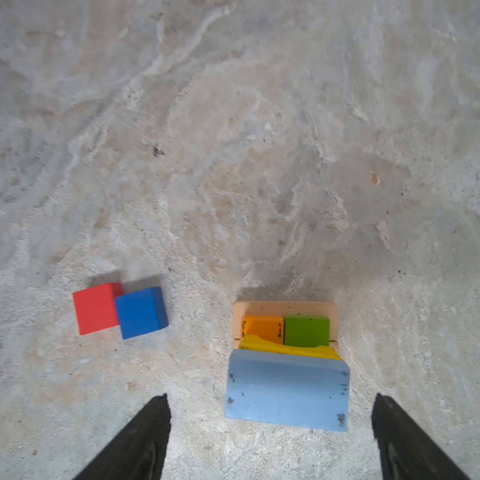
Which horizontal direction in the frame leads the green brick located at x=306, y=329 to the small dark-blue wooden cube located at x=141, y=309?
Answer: left
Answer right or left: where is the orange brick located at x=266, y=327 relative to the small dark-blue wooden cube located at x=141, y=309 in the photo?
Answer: right
